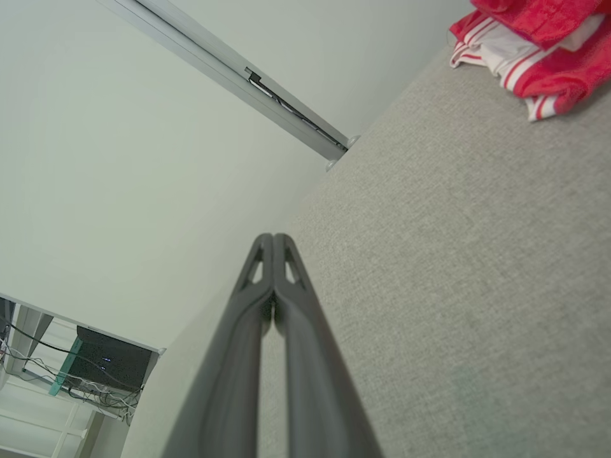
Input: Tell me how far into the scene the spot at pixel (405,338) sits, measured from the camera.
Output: 19.1 cm
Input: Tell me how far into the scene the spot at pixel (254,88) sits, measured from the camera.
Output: 61.1 cm
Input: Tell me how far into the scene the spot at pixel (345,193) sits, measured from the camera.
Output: 33.7 cm
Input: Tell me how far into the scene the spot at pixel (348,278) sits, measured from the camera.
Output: 25.8 cm
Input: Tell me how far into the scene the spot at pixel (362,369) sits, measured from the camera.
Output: 20.4 cm
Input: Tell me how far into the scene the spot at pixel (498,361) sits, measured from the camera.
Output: 15.0 cm
